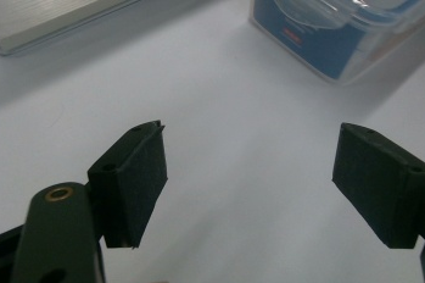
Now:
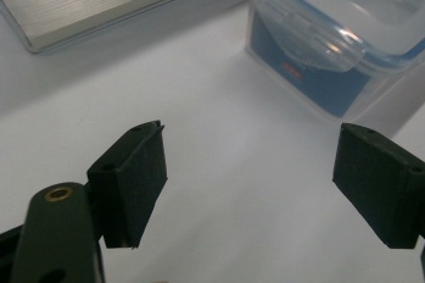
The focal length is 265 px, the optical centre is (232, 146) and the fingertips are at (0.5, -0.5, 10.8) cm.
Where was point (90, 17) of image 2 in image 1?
[62, 16]
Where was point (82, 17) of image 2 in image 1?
[53, 16]
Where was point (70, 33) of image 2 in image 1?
[40, 33]
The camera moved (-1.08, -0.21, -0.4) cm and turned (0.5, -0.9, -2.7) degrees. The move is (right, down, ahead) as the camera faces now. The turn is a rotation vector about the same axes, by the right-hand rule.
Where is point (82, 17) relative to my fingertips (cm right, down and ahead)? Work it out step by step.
Same point in image 1: (53, 16)
Lens distortion: small
With the camera's turn undone = (53, 16) rotated by (-0.5, 0.9, 2.7) degrees = (66, 12)
Parallax in x = 66 - 82 = -16 px
Pixels from centre = 66 - 232 = -166 px
Depth = (focal length × move right - pixels from centre × move ahead) / parallax = (265 × (-1.08) - (-166) × (-0.4)) / (-16) = (-286.2 - 66.4) / (-16) = -352.6 / (-16) = 22.0 cm
Right of the camera ≈ -12.6 cm
Down from the camera ≈ -10.8 cm
Offset = (right, down, depth) - fingertips = (-12.6, -10.8, 22.0) - (0.5, -0.5, 10.8) = (-13.1, -10.3, 11.2) cm
Between the fingers? no
